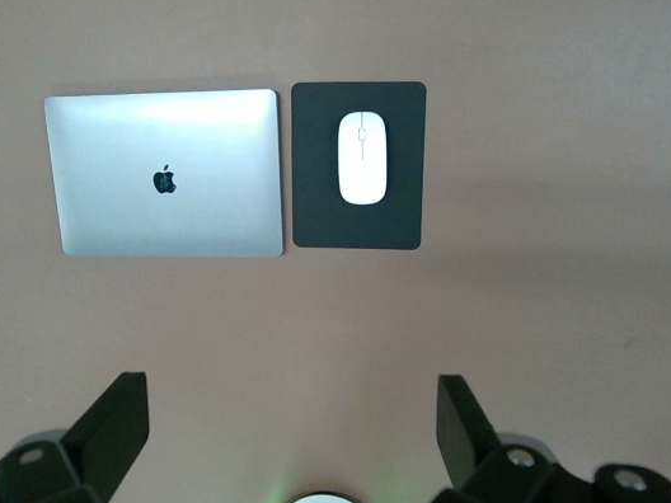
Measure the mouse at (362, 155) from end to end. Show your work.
Actual span ≈ 11.2 cm
Edges: (362, 112), (362, 205)
Span in pixels = 205 − 112 = 93 px
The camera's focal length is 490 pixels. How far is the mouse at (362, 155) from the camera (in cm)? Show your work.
Depth = focal length × actual span ÷ span in pixels = 490 × 11.2 ÷ 93 = 59.0 cm
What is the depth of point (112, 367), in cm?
70.3
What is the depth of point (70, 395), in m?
0.72
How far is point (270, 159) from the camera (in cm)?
61.4
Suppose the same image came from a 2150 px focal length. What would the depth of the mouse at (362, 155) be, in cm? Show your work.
Depth = focal length × actual span ÷ span in pixels = 2150 × 11.2 ÷ 93 = 258.9 cm
